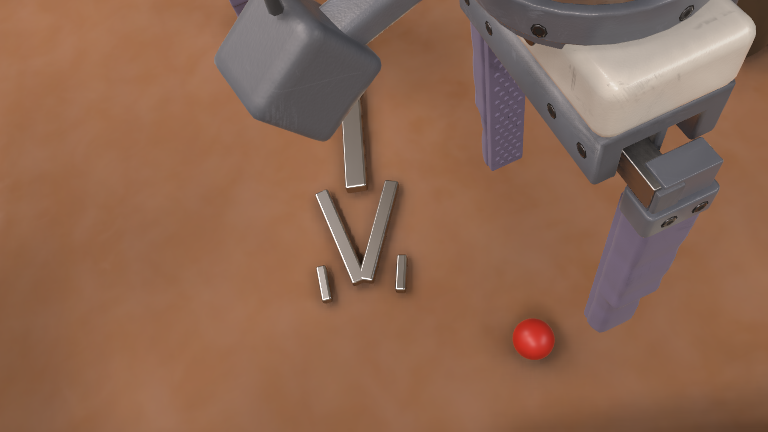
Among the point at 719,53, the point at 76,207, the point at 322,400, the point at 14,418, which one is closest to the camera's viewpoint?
the point at 719,53

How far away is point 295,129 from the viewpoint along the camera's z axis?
0.136 meters

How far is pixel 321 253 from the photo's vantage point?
19.83 inches

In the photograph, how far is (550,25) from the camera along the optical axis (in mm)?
142

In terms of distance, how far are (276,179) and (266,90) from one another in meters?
0.425

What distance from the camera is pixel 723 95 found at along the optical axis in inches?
6.28

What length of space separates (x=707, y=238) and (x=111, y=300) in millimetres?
463

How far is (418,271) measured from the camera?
1.583 ft

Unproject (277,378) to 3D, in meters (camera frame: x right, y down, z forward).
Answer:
(-0.077, 0.118, 0.460)

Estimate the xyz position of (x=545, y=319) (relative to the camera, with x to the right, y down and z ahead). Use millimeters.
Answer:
(115, 73, 449)

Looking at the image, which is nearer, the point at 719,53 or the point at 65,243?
the point at 719,53

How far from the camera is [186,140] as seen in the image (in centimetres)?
58.4

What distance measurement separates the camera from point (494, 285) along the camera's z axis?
1.532 ft

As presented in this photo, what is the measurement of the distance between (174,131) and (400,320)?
0.290 meters

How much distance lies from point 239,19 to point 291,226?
0.392m

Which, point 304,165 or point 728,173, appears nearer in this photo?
point 728,173

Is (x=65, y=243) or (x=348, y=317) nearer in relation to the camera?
(x=348, y=317)

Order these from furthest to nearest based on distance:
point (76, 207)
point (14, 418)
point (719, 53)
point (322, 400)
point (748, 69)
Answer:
point (76, 207) → point (748, 69) → point (14, 418) → point (322, 400) → point (719, 53)

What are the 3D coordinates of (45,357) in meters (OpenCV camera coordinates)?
(-0.267, 0.112, 0.499)

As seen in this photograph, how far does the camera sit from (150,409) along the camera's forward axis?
1.522ft

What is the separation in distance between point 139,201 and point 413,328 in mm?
274

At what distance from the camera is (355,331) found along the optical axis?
467 mm

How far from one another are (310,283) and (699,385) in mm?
281
